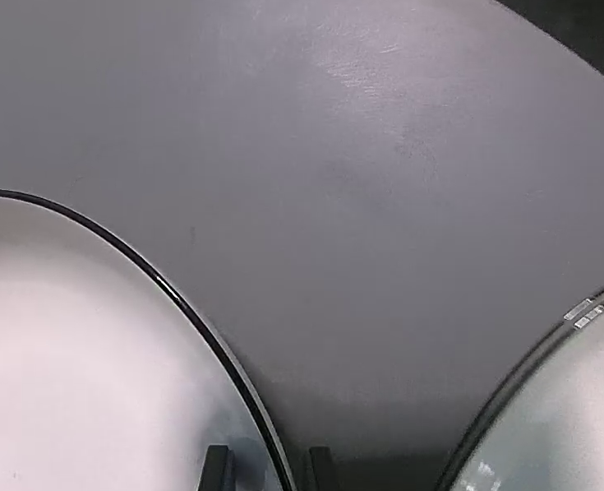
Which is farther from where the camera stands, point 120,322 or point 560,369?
point 120,322

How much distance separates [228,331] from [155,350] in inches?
1.42

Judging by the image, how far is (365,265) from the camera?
5.61 inches

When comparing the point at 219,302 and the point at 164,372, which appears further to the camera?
the point at 219,302

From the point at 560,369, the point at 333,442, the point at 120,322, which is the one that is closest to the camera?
the point at 560,369

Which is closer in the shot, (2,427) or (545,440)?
(545,440)

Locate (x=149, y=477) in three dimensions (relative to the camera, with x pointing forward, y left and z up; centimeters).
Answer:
(11.9, 4.0, -6.0)

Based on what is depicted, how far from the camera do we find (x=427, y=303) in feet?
0.455

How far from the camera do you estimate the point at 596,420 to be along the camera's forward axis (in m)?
0.106

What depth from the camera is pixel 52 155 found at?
164mm

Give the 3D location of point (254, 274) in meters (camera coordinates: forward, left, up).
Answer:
(0.148, 0.014, -0.008)

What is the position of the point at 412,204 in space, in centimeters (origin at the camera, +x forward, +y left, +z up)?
(14.1, -3.1, 1.2)

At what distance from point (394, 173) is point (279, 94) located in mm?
42

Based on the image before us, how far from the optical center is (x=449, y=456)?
5.30 inches

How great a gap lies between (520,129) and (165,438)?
130 mm

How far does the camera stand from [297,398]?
0.472 feet

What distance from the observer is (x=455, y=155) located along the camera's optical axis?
139mm

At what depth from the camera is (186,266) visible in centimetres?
15.2

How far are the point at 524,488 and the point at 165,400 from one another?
0.310 ft

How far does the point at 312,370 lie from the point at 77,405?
0.223ft

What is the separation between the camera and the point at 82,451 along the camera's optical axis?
124 millimetres

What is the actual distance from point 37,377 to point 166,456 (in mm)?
46

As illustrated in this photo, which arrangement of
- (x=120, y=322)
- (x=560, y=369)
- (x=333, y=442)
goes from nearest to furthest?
(x=560, y=369)
(x=120, y=322)
(x=333, y=442)
